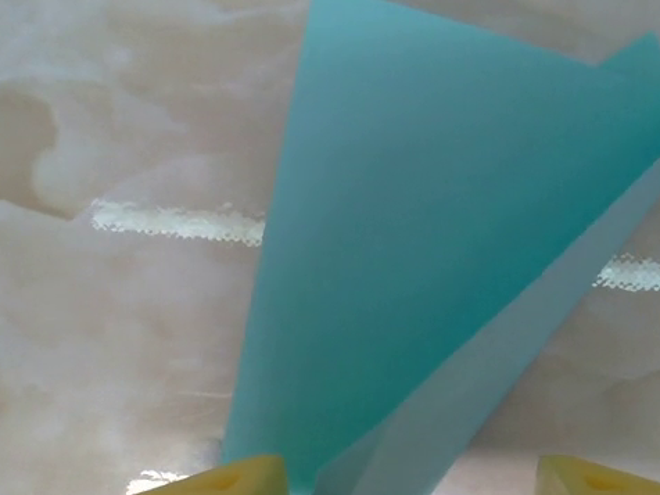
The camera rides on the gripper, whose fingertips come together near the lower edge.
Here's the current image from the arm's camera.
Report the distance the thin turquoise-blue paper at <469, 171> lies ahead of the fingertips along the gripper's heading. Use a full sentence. The forward distance from the fingertips along the tool axis to the thin turquoise-blue paper at <469, 171> is 3.7 centimetres.
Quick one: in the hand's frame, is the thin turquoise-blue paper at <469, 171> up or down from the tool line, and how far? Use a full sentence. For the arm to point straight at the thin turquoise-blue paper at <469, 171>, its up/down shift in gripper coordinates is 4.4 centimetres up.
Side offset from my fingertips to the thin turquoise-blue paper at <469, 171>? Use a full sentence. Measured sideways from the fingers, the position of the thin turquoise-blue paper at <469, 171> is 1.1 centimetres to the right.
